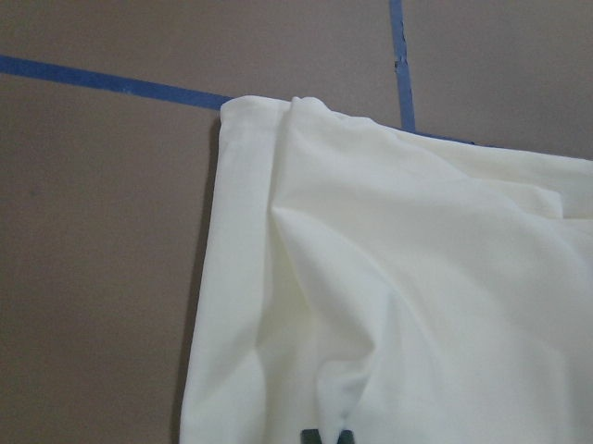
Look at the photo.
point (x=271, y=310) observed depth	0.207 meters
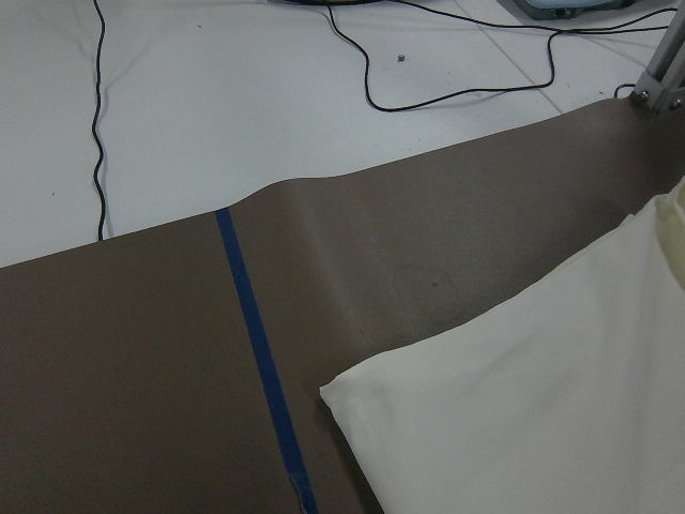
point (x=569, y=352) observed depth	0.303 meters
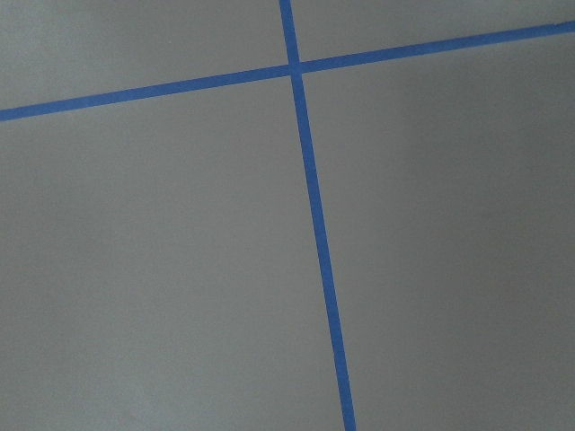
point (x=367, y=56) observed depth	0.369 meters
